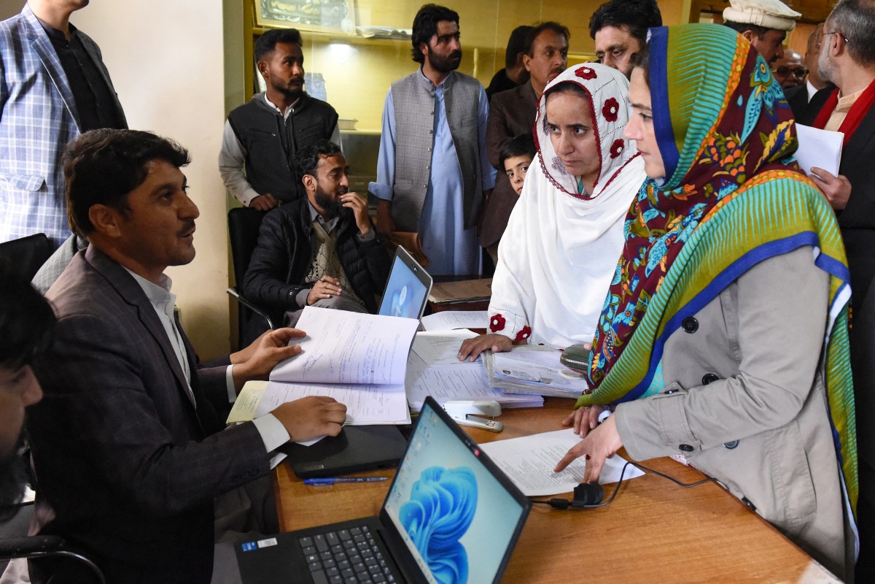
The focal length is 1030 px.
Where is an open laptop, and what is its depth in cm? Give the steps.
Pixel: (405, 287)
Edge pixels: (402, 316), (406, 250)
Size in the image = √((406 − 402)² + (316 − 250)²) = 66 px
Physical size ≈ 15.8 cm
Depth = focal length × physical size ÷ size in the image = 1030 × 15.8 ÷ 66 = 246.6 cm
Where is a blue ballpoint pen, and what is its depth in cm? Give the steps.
Pixel: (345, 479)
Edge pixels: (303, 482), (388, 478)
Size in the image = √((388 − 303)² + (482 − 478)²) = 85 px
Physical size ≈ 14.4 cm
Depth = focal length × physical size ÷ size in the image = 1030 × 14.4 ÷ 85 = 174.5 cm
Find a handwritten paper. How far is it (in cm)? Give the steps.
Pixel: (545, 458)
Edge pixels: (484, 451), (643, 474)
Size in the image = √((643 − 484)² + (474 − 451)²) = 161 px
Physical size ≈ 28.2 cm
Depth = focal length × physical size ÷ size in the image = 1030 × 28.2 ÷ 161 = 180.4 cm
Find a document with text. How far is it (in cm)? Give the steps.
Pixel: (345, 393)
Edge pixels: (238, 398), (406, 404)
Size in the image = √((406 − 238)² + (404 − 398)²) = 168 px
Physical size ≈ 33.1 cm
Depth = focal length × physical size ÷ size in the image = 1030 × 33.1 ÷ 168 = 202.9 cm
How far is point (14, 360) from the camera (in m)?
1.46
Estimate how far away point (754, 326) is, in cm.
163.8
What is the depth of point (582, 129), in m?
2.44
